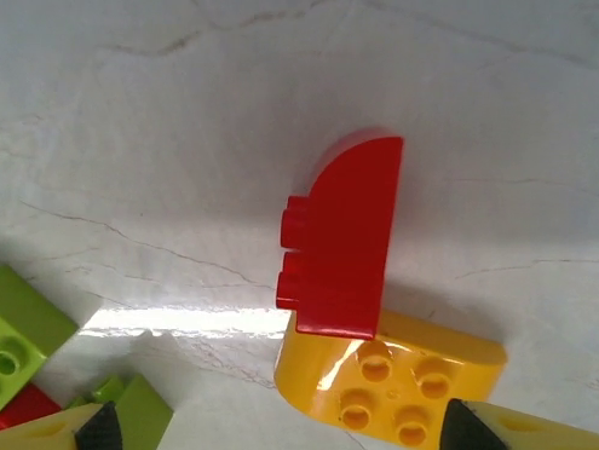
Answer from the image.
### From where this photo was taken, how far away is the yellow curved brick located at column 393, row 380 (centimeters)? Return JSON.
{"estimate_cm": 12.8}

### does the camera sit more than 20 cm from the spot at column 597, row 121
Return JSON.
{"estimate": false}

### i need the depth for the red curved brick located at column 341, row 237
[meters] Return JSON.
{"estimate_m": 0.108}

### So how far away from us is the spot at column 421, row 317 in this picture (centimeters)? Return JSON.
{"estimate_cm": 14.3}

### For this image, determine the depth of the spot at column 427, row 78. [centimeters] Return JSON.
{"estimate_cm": 12.6}

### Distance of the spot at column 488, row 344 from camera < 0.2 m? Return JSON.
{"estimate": true}

